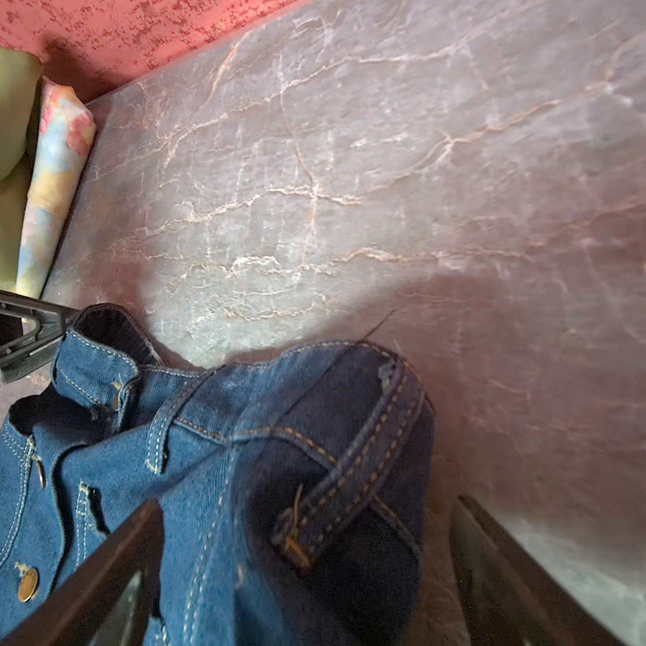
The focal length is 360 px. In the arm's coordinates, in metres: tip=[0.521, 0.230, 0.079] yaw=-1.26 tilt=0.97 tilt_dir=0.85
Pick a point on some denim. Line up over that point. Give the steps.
Denim: pixel (276, 454)
Spot straight below the gripper: (302, 523)
Gap right in the image ≈ -0.005 m
Gap up in the image ≈ 0.016 m
Image right, in the arm's axes = (cos(yaw), sin(yaw)) = (cos(-1.26), sin(-1.26)) = (0.306, -0.952)
Image up, in the arm's axes = (-sin(yaw), cos(yaw)) = (0.952, 0.306)
Move = gap right × image right + gap up × image up = -0.005 × (0.306, -0.952) + 0.016 × (0.952, 0.306) = (0.014, 0.010) m
Goal = tip + move = (0.521, 0.230) + (0.014, 0.010) = (0.535, 0.240) m
Length of the move = √(0.014² + 0.010²) = 0.017 m
Lined up before moving (within 0.02 m)? 0.017 < 0.02, so yes
